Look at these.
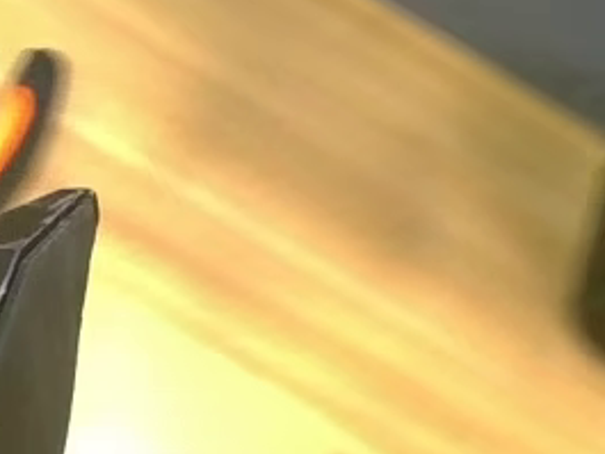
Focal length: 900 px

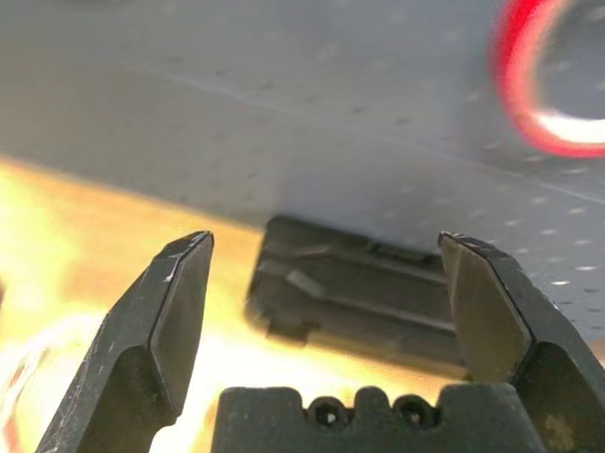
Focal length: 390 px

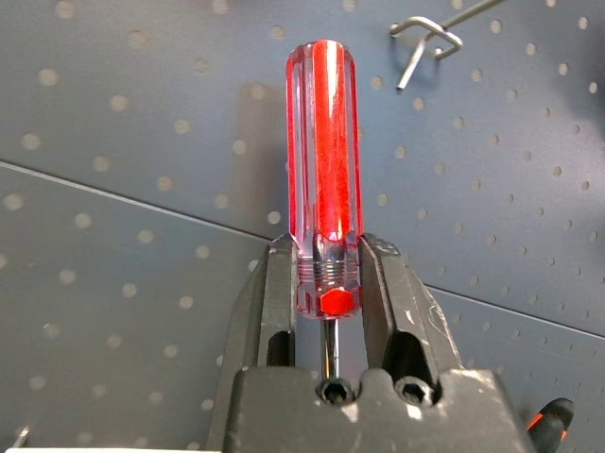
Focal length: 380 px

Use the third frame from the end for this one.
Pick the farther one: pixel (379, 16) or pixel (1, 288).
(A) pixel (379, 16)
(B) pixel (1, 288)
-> A
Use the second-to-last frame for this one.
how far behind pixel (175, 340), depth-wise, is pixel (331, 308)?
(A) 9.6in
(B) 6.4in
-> B
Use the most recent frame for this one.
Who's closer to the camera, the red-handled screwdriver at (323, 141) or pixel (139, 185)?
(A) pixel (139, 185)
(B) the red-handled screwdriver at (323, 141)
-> B
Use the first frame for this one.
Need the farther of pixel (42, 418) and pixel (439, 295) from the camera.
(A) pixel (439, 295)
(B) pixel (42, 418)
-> A
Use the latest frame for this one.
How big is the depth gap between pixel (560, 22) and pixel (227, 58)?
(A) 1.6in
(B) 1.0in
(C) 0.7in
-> A
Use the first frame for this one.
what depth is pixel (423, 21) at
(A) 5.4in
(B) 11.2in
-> B
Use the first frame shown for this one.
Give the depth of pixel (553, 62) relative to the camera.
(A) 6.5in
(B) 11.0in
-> B
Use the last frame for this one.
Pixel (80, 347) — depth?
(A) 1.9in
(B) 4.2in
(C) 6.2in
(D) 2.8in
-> C
